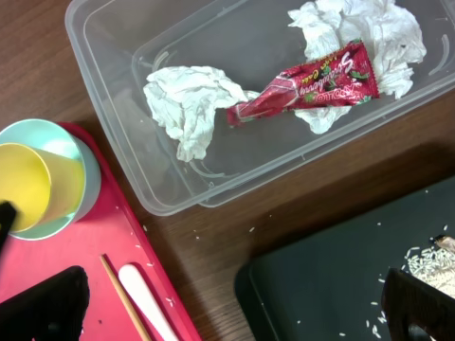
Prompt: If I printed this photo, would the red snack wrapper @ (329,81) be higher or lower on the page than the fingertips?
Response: Higher

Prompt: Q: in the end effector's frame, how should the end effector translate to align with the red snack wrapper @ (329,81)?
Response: Right: 0.082 m, then up: 0.029 m

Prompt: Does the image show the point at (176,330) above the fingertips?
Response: No

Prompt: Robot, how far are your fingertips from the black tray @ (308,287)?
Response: 0.230 m

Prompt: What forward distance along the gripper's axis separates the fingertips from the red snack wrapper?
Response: 0.207 m

